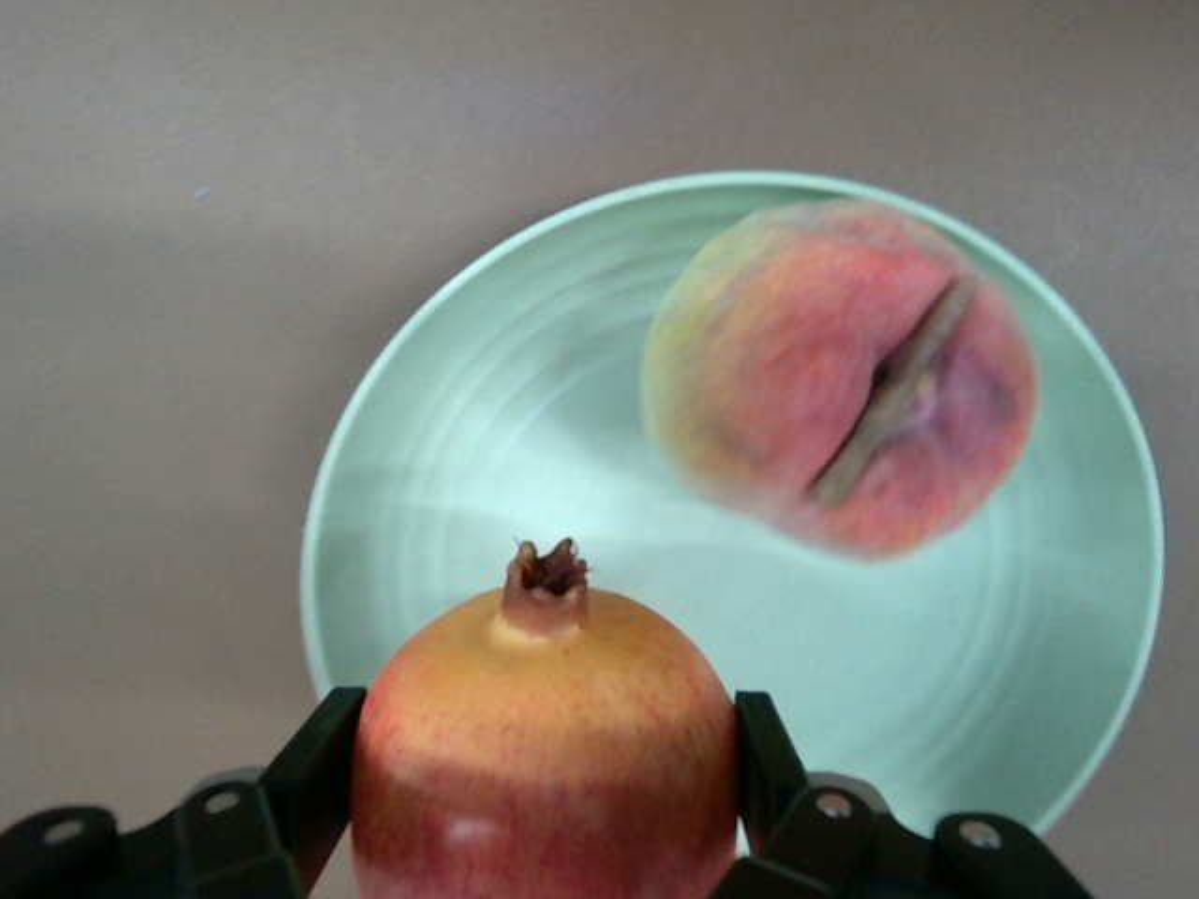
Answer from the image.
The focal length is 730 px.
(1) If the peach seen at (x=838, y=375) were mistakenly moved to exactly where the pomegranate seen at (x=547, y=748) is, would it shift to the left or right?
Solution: left
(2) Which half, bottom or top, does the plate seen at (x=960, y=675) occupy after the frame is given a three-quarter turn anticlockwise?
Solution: bottom
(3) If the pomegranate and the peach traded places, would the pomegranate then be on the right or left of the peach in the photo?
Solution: right
